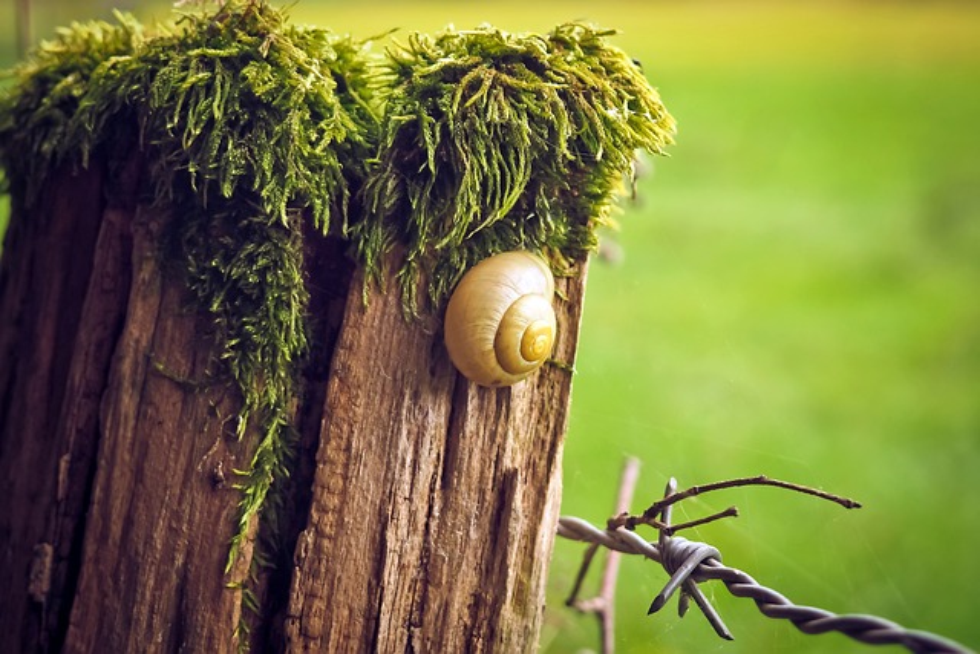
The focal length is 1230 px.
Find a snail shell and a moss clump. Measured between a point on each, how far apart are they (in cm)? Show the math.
Snail shell: pixel (501, 319), depth ≈ 19.5 cm
Moss clump: pixel (503, 147), depth ≈ 20.1 cm
Difference in the image plane ≈ 2.8 cm
Depth difference = 20.1 - 19.5 = 0.6 cm
Total distance = √(difference in the image plane² + depth difference²) = √(2.8² + 0.6²) = 2.9 cm
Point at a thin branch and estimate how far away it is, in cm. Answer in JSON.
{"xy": [720, 484], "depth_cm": 19.7}
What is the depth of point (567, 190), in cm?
21.1
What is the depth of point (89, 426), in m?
0.223
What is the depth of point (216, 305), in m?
0.202
